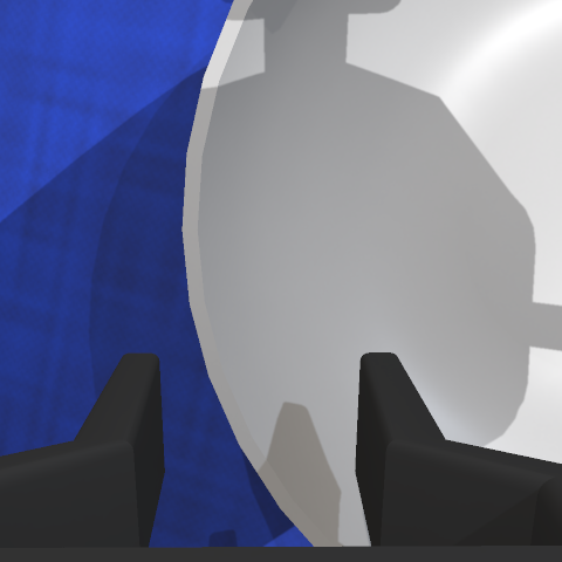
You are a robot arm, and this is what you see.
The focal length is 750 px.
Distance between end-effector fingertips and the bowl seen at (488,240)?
62 millimetres

